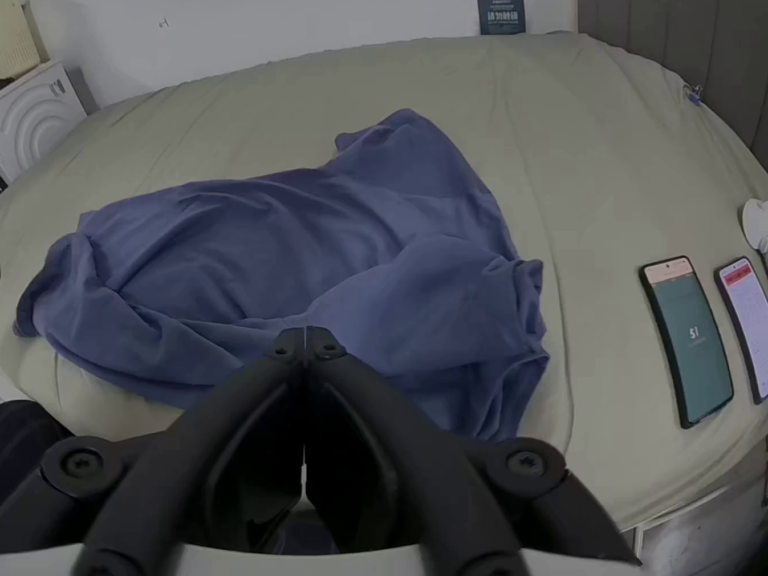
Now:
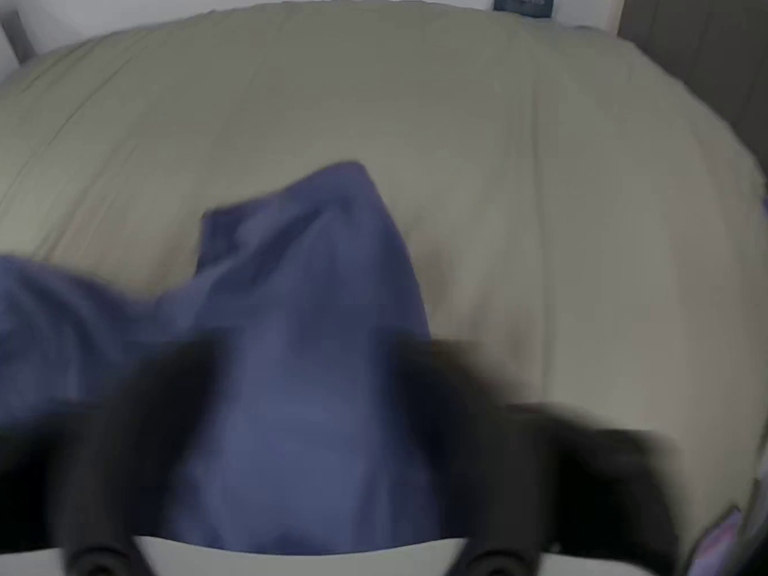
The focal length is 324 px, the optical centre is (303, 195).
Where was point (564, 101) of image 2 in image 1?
[522, 73]
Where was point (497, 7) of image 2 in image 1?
[483, 32]
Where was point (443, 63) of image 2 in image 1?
[446, 68]
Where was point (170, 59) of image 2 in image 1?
[262, 88]
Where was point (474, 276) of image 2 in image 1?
[479, 137]
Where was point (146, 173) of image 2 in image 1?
[286, 134]
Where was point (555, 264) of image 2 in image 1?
[520, 129]
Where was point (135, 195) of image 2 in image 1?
[283, 143]
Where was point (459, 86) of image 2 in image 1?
[457, 76]
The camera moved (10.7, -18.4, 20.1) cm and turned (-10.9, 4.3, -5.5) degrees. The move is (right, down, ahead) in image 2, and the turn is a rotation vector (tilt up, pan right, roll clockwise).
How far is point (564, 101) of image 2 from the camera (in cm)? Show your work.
Same point in image 1: (522, 73)
Lens distortion: too large to triangulate
Depth by eye ≈ 29.4 cm
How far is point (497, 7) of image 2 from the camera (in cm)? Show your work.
Same point in image 1: (483, 32)
Lens distortion: too large to triangulate
Depth by eye ≈ 65.8 cm
